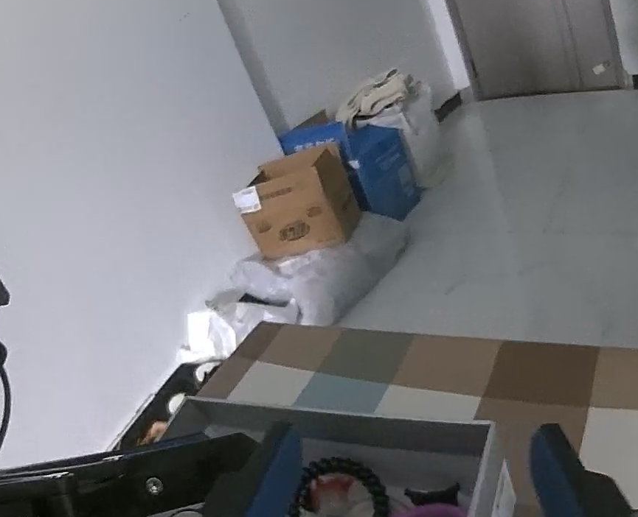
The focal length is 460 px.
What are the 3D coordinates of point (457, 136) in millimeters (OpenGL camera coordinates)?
(607, 567, -1954)

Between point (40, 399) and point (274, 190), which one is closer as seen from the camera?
point (40, 399)

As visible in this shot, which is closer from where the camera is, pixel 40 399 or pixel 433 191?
pixel 40 399

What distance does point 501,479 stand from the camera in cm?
15.5

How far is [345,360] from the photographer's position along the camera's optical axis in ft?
1.060

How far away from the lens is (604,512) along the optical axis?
6.2 centimetres

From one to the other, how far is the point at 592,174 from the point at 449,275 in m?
0.633

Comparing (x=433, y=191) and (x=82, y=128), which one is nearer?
(x=82, y=128)

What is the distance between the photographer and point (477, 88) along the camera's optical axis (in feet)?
7.681

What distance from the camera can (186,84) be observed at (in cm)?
115.5

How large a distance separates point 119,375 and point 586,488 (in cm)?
113.3

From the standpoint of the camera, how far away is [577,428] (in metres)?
0.192

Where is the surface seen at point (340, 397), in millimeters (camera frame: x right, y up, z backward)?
(13, -92, -295)

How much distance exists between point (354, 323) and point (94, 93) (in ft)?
2.852

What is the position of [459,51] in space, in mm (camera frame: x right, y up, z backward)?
(711, 1165, -2241)

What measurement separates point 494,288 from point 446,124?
4.734ft

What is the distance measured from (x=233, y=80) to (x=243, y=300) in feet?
2.103

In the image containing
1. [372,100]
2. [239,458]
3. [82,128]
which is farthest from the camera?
[372,100]

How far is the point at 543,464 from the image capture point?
0.289ft

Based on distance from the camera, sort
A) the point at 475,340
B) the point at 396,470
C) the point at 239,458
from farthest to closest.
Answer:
1. the point at 475,340
2. the point at 396,470
3. the point at 239,458

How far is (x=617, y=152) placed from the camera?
1.294 metres

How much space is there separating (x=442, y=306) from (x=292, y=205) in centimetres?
45.3

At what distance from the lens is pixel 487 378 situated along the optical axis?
0.827ft
